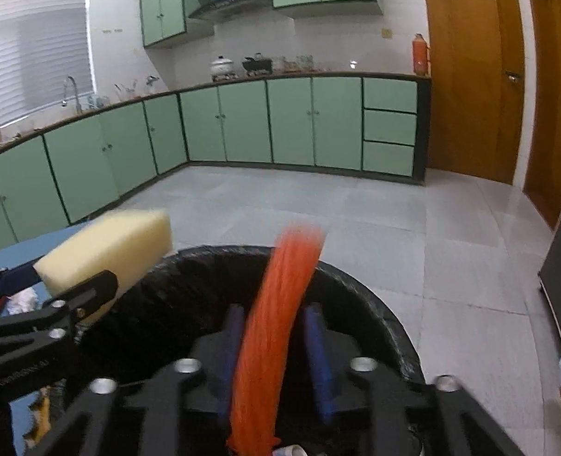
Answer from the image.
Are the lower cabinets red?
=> No, they're green.
Please report the distance between the lens and point (446,204). Tell me briefly.
=> Looks like 1.61 m.
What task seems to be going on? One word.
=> Cleaning
In this picture, how far from the camera is the spot at pixel (107,256)? Answer in a sentence.
=> The camera is 0.14 m from the spot at pixel (107,256).
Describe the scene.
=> A gripper is above a round, black-lined bin, with a blurry orange-red object in front of the opening and a pale cream object off to the left. Behind it is a kitchen with green cabinets, a dark-edged counter and a light tiled floor. Wooden doors stand at the right, and a red bottle-like object sits at the end of the counter.
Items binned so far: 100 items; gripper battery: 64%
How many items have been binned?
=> 100 items
